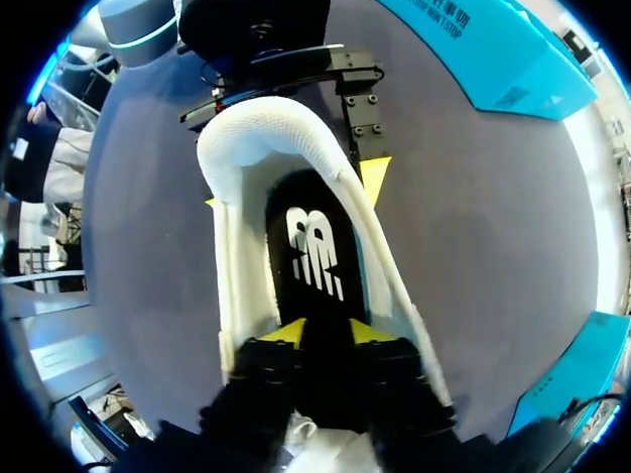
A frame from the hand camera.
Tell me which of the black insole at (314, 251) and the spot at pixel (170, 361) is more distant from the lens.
The spot at pixel (170, 361).
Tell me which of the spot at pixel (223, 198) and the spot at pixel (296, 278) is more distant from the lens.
The spot at pixel (296, 278).
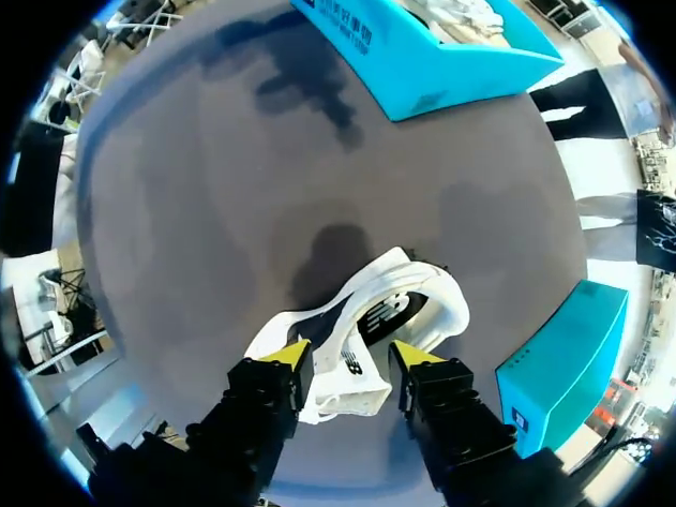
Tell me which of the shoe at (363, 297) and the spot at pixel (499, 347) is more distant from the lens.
The spot at pixel (499, 347).
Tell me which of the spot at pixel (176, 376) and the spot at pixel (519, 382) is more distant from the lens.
The spot at pixel (176, 376).
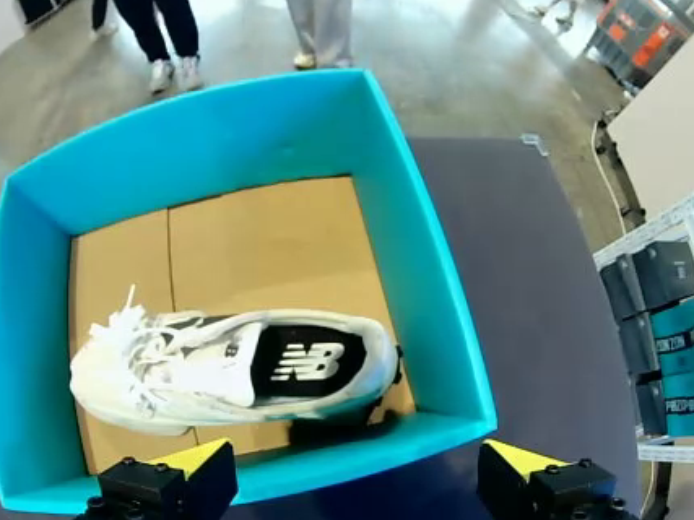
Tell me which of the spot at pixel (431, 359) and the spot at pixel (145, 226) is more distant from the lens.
The spot at pixel (145, 226).
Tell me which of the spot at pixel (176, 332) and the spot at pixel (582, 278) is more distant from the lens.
The spot at pixel (582, 278).
